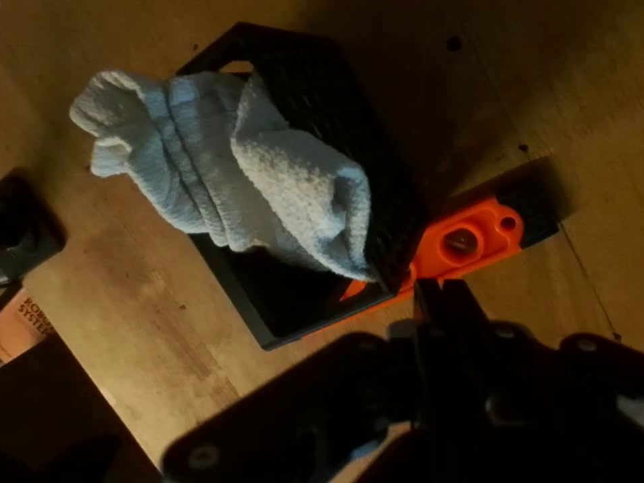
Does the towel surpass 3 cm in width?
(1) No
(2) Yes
(2)
